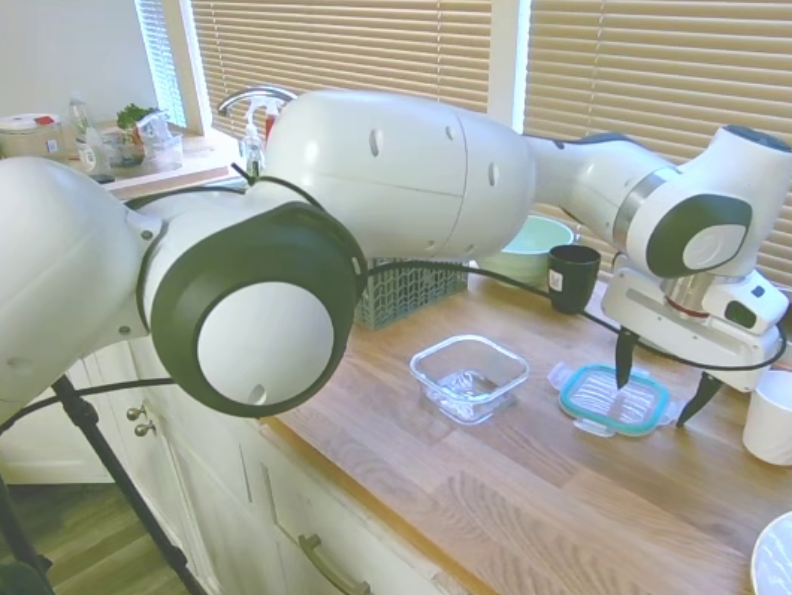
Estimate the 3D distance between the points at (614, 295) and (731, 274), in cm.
14.9
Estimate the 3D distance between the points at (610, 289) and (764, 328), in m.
0.182
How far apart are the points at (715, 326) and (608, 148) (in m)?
0.222
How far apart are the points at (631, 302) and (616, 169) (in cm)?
19.5
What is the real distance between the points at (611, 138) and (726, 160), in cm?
11.4
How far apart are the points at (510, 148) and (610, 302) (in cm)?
37.5
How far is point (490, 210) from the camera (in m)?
0.379
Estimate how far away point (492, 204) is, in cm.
37.7
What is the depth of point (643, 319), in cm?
68.2
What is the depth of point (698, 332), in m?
0.635
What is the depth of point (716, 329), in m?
0.620
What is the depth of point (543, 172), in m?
0.537
